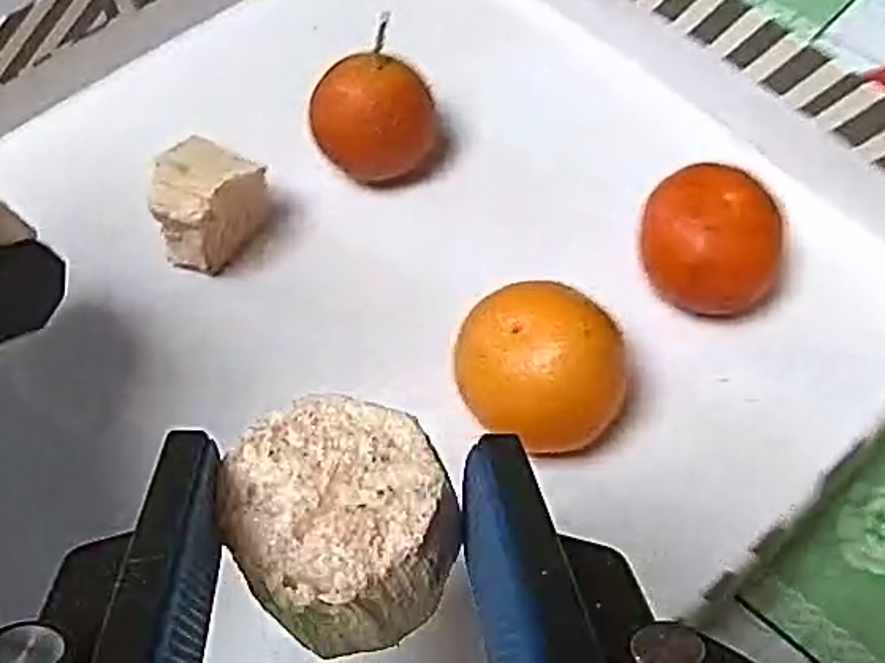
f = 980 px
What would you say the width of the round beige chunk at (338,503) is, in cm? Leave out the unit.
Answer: 2.7
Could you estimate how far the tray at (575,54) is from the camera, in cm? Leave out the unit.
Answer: 26.3
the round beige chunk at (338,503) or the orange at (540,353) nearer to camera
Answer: round beige chunk
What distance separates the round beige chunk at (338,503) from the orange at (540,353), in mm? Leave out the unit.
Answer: 73
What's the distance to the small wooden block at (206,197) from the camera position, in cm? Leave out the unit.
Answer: 21.3
